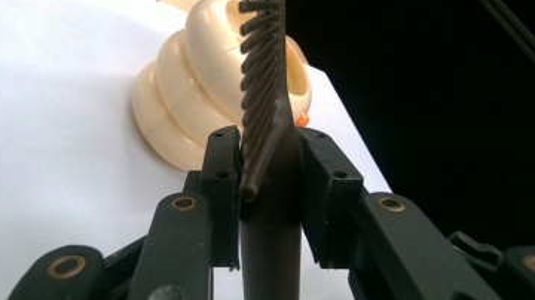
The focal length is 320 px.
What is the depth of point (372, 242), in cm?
6.6
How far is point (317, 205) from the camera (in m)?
0.082
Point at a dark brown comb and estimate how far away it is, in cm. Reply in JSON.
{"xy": [266, 119], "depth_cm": 8.7}
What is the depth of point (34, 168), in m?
0.171
